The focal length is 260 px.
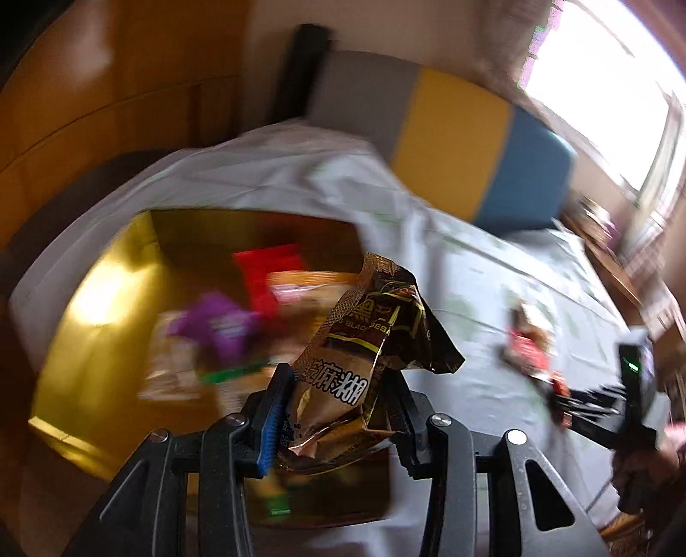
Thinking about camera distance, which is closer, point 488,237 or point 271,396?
point 271,396

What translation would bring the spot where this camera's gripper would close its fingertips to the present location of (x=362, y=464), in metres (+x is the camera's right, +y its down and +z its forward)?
(0.019, 0.088, 0.037)

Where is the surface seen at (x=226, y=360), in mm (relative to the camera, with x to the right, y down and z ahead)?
(-86, 48, 189)

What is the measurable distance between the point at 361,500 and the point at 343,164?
534mm

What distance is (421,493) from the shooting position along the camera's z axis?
0.522 ft

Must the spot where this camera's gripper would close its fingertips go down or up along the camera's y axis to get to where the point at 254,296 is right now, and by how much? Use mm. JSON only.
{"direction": "up", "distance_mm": 37}

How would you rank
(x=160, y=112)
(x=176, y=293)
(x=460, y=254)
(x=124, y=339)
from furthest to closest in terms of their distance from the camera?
(x=160, y=112), (x=460, y=254), (x=176, y=293), (x=124, y=339)

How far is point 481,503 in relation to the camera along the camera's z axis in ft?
0.49

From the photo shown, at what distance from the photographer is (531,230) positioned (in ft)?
2.76

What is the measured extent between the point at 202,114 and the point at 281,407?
4.258ft

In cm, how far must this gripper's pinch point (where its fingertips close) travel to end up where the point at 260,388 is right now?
7.2

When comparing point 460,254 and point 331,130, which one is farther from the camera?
point 331,130

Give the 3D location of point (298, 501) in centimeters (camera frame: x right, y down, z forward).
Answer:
(-2.7, 13.9, 14.1)

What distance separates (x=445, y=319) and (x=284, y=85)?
1122 millimetres

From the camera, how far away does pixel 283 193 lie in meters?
0.39

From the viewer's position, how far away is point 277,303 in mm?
209

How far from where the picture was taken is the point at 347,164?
48.9 centimetres

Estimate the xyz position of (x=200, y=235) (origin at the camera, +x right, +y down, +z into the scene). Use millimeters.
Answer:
(-164, -76, 280)

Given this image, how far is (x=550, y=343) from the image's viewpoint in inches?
11.23

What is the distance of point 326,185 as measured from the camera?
428mm

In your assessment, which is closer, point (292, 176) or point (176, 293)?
point (176, 293)

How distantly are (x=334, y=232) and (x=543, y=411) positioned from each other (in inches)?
13.17

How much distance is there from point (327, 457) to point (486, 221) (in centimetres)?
108.8

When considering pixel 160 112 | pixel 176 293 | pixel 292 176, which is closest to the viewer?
pixel 176 293

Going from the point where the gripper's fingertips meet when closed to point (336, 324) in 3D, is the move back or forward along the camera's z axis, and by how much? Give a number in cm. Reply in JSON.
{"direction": "back", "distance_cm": 2.1}

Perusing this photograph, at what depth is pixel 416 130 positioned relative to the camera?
78.7cm

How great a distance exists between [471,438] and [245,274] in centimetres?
23.5
